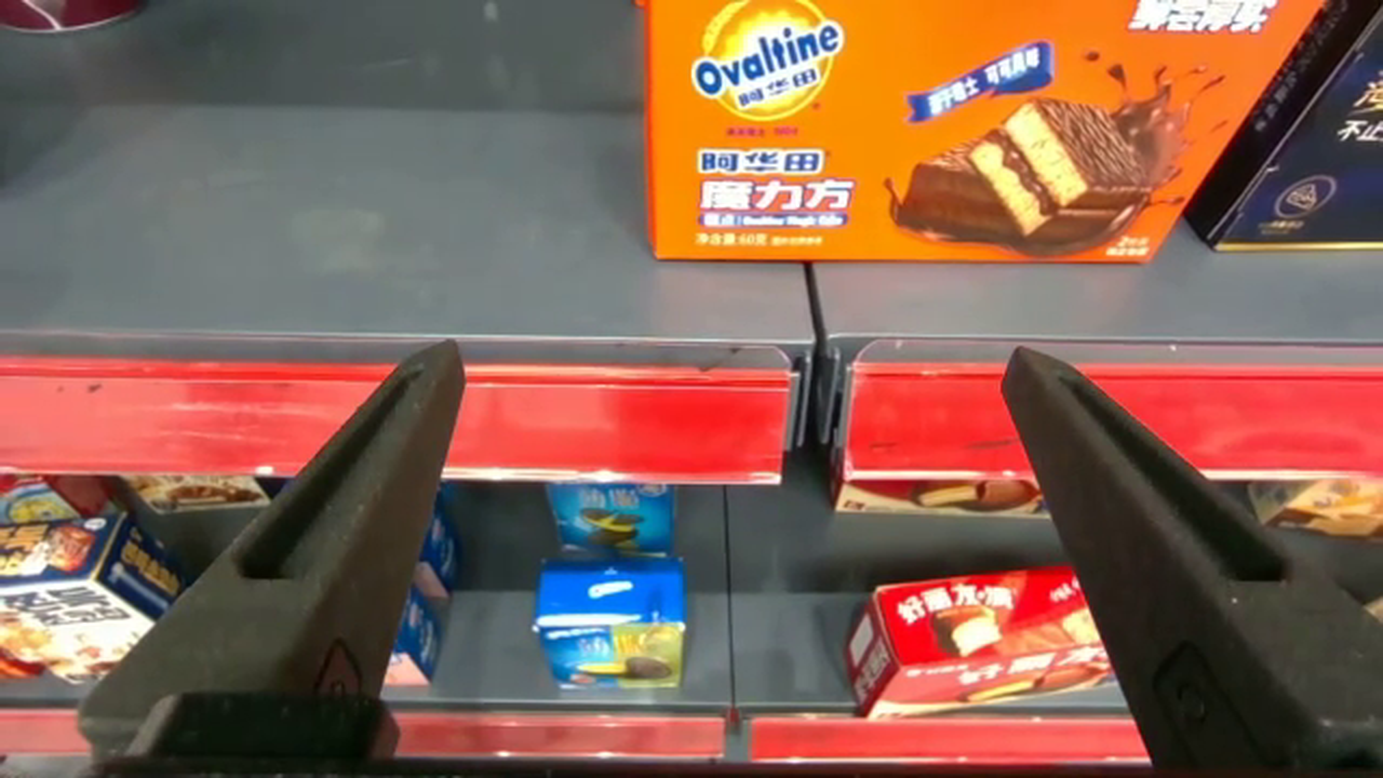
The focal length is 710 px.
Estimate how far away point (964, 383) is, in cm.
22.6
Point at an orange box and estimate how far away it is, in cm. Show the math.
Pixel: (930, 130)
Edge pixels: (647, 131), (1234, 131)
Size in pixels = 1234 - 647 = 587 px
Real size ≈ 17.9 cm
Depth = focal length * real size / size in pixels = 710 * 17.9 / 587 = 21.7 cm
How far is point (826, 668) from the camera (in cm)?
57.3
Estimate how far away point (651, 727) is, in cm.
55.5
